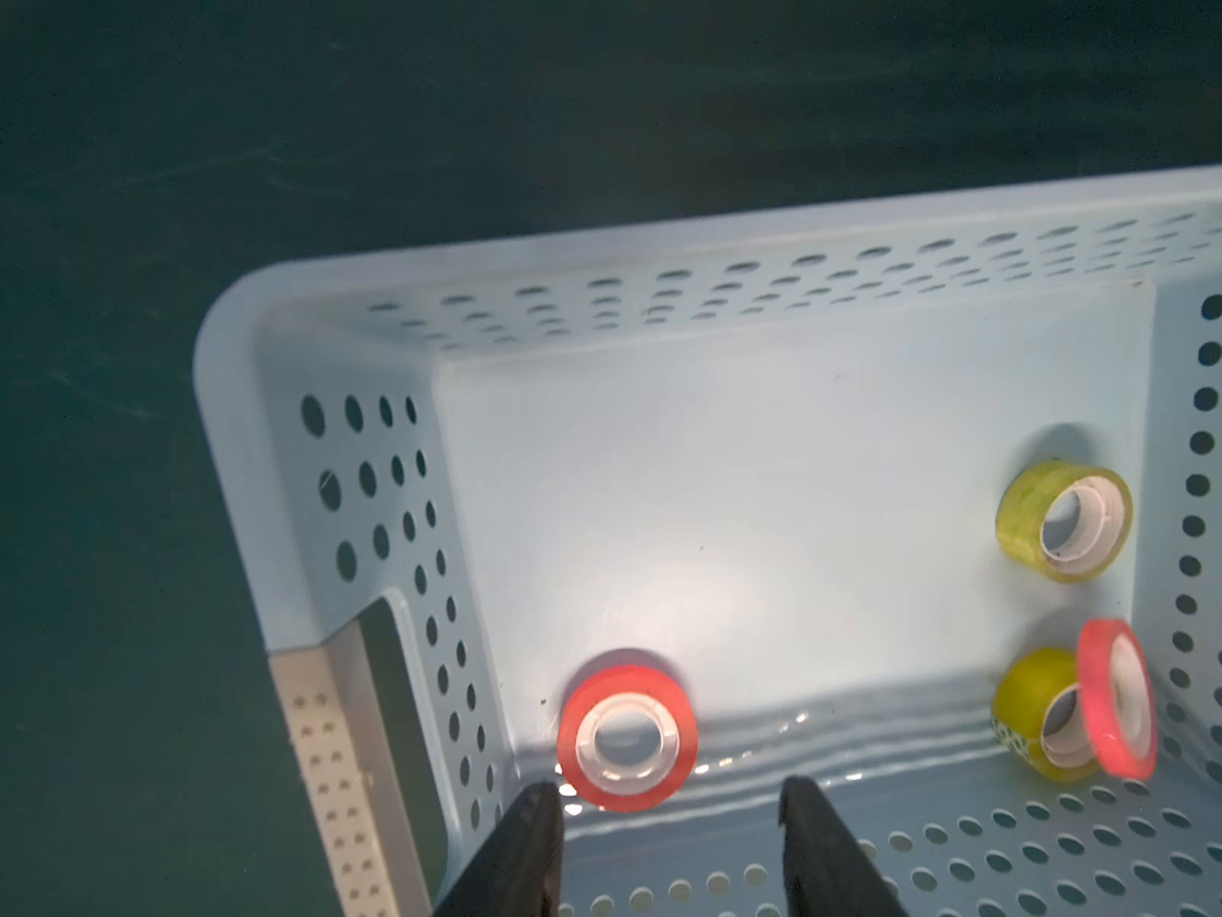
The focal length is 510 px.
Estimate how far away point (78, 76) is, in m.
0.15
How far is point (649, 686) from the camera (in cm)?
19.4
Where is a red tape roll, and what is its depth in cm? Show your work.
Location: (635, 689)
Opposite edges: (627, 665), (627, 811)
Size in the image = 811 − 665 = 146 px
Real size ≈ 5.7 cm
Distance from the camera = focal length × real size / size in the image = 510 × 5.7 / 146 = 19.9 cm
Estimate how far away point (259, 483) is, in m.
0.10
